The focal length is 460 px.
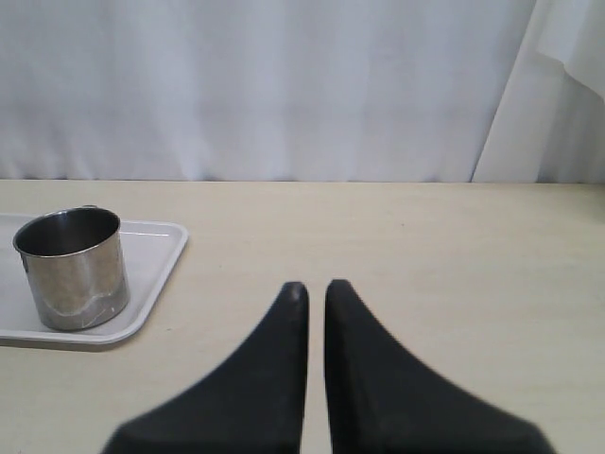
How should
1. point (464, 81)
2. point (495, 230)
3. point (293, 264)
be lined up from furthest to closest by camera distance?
1. point (464, 81)
2. point (495, 230)
3. point (293, 264)

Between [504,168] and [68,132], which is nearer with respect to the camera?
[68,132]

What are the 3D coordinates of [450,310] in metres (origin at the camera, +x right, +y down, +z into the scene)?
(0.145, 0.099, 0.457)

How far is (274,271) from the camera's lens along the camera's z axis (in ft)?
1.651

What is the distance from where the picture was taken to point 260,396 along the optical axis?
65 mm

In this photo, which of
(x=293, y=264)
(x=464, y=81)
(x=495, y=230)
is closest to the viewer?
(x=293, y=264)

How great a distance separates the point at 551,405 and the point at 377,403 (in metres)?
0.369

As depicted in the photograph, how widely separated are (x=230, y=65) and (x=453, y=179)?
1.265 ft

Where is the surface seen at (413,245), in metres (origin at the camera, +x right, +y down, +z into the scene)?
(0.136, 0.044, 0.567)

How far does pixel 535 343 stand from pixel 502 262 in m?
0.135

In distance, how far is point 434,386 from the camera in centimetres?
6.9

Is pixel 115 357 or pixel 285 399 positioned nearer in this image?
pixel 285 399

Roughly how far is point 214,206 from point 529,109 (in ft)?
1.573

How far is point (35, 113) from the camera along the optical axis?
65.5 cm

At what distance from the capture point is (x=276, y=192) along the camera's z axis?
2.257 ft

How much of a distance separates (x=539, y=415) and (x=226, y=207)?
43.0 centimetres

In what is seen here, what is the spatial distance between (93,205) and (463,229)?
0.492 m

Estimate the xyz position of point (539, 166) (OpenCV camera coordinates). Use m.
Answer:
(0.374, -0.066, 0.741)

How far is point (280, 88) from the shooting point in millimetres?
654

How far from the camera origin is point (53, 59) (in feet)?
2.029

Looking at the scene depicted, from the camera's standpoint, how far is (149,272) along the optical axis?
491 millimetres

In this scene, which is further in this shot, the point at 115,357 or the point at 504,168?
the point at 504,168

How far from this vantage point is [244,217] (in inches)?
24.17
